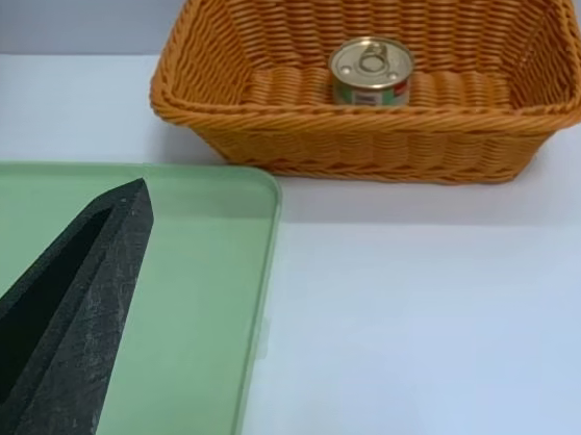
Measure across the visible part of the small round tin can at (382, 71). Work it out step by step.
True size: about 6.2 cm
Edges: (331, 71), (412, 71)
Size in pixels = 412 - 331 = 81 px
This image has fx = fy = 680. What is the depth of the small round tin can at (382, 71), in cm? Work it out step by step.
Distance = focal length * true size / size in pixels = 680 * 6.2 / 81 = 52.0 cm
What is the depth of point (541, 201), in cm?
48.7
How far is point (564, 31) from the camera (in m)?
0.476
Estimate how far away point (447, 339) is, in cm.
41.4
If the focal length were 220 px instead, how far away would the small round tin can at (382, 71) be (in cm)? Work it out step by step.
Distance = focal length * true size / size in pixels = 220 * 6.2 / 81 = 16.8 cm
